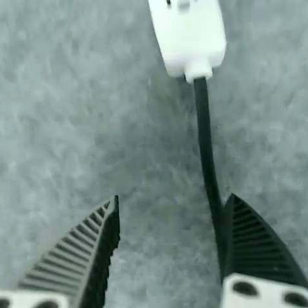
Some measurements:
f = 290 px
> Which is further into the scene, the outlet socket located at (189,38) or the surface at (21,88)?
The surface at (21,88)
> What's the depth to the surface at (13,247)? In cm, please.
15.3 cm
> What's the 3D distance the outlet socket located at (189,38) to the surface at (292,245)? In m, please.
0.103 m
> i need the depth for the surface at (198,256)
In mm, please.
138 mm
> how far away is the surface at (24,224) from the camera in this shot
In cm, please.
15.4 cm
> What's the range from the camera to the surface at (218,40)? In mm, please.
127 mm
